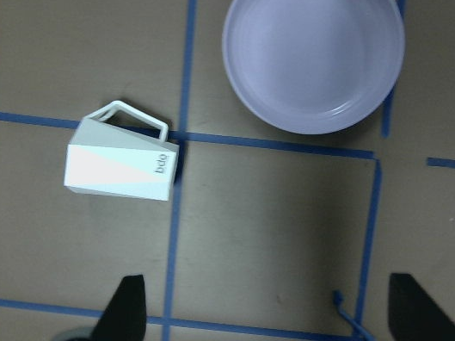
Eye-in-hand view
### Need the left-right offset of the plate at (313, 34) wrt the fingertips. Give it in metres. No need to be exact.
0.07 to the right

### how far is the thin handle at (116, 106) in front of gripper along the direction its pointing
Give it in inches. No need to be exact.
12

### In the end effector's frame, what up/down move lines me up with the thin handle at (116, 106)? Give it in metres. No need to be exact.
0.06 up

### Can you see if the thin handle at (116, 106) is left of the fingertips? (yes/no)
Yes.

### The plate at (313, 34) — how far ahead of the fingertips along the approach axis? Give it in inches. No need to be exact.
12

